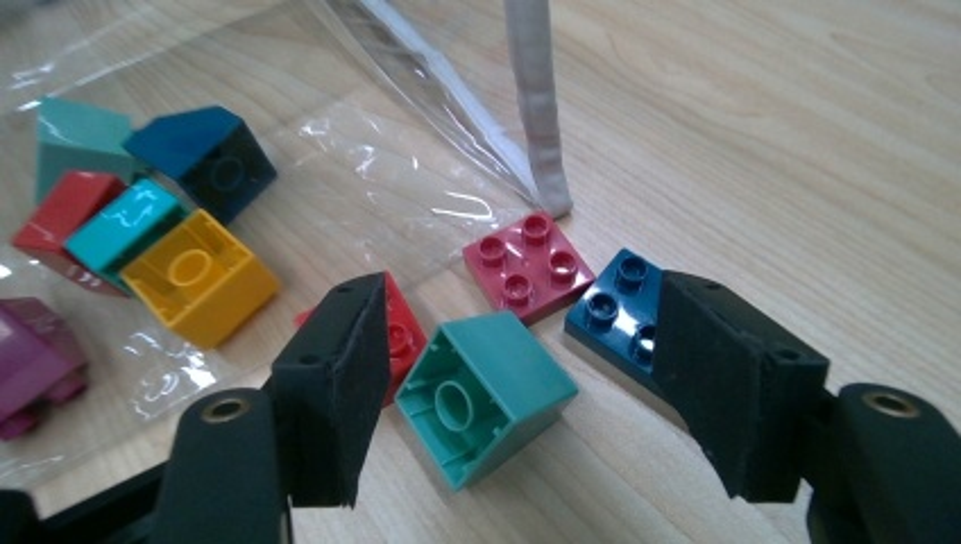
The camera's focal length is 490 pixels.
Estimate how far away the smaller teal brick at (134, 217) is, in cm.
14.7
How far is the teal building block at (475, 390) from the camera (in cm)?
13.5
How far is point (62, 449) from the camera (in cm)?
15.0
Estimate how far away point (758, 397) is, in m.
0.070
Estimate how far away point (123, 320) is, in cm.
17.1
